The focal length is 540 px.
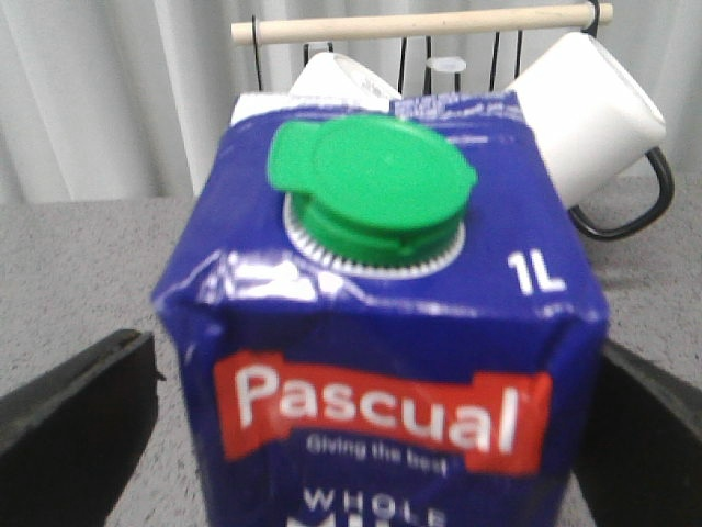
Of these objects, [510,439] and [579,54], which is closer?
[510,439]

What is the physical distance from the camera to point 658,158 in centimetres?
31.4

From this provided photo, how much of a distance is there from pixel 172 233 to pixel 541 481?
430mm

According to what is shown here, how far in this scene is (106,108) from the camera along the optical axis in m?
0.491

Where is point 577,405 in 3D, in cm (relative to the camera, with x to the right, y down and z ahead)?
(3.6, 2.6, 8.6)

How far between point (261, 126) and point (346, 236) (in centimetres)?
4.5

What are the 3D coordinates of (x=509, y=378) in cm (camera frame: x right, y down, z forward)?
(2.4, 2.1, 8.4)

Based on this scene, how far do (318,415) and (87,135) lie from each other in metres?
0.488

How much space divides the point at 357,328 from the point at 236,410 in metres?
0.026

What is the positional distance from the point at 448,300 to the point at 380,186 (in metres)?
0.020

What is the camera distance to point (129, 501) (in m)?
0.261

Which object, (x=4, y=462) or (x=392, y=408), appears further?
(x=392, y=408)

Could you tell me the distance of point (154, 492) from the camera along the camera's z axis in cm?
26.5

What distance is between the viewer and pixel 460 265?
0.086 meters

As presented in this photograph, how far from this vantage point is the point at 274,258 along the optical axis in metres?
0.084

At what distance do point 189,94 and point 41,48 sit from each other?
11.9 cm

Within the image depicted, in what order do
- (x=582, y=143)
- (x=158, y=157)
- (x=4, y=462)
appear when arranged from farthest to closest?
1. (x=158, y=157)
2. (x=582, y=143)
3. (x=4, y=462)

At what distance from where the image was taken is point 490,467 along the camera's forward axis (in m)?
0.091

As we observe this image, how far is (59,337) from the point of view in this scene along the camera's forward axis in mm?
364

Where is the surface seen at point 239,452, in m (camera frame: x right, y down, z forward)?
(-0.019, 0.037, 0.094)

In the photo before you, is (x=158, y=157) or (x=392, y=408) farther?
(x=158, y=157)

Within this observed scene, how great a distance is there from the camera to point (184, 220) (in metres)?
0.495

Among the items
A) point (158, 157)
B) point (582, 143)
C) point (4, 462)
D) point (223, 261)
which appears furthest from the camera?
point (158, 157)
